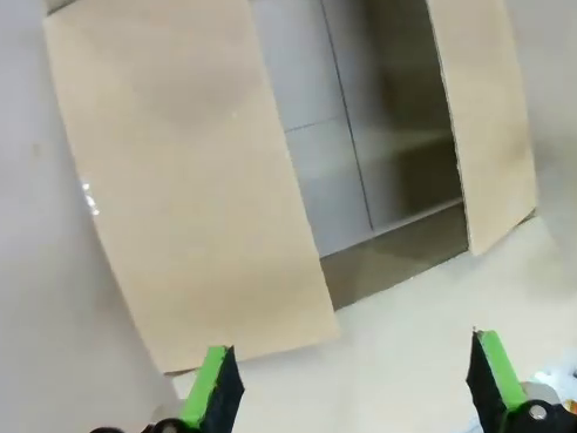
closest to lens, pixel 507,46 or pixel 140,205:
pixel 140,205
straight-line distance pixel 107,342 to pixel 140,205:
18.4 cm
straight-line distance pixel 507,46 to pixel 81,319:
45.1 cm
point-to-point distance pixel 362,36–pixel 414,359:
29.9 cm
